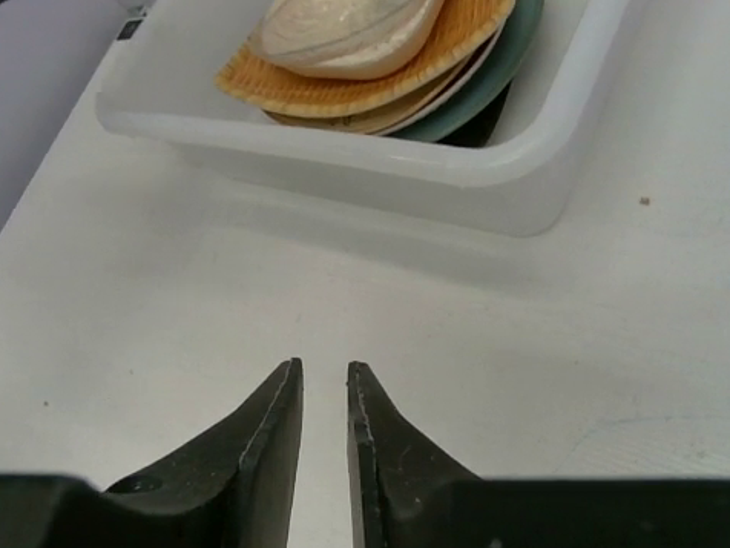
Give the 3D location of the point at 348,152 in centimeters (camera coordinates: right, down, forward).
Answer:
(-0.9, -6.6, 33.2)

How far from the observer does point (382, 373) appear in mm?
406

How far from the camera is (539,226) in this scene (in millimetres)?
388

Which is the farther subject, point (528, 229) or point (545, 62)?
point (545, 62)

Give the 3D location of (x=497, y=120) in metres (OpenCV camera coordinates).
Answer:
(0.093, -0.107, 0.431)

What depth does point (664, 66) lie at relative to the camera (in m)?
0.419

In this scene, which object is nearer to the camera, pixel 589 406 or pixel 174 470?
pixel 174 470

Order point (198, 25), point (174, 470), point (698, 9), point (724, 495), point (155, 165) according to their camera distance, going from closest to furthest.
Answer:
point (724, 495), point (174, 470), point (698, 9), point (198, 25), point (155, 165)

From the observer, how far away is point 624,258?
36.9cm

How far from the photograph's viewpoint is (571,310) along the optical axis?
36.9cm

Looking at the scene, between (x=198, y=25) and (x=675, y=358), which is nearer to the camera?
(x=675, y=358)

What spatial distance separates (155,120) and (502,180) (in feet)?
0.896

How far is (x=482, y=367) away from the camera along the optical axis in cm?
37.6

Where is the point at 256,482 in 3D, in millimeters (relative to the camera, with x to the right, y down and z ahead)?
(-14, 27, 76)

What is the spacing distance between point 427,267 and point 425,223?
37mm

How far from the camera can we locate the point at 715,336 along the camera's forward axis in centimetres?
32.6

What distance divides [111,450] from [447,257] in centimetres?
31.7

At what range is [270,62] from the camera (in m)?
0.452

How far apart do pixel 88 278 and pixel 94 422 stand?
16.4cm

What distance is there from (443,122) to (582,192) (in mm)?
105

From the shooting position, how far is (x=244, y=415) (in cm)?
10.2

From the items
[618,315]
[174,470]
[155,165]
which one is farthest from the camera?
[155,165]

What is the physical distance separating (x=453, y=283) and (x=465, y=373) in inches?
2.63
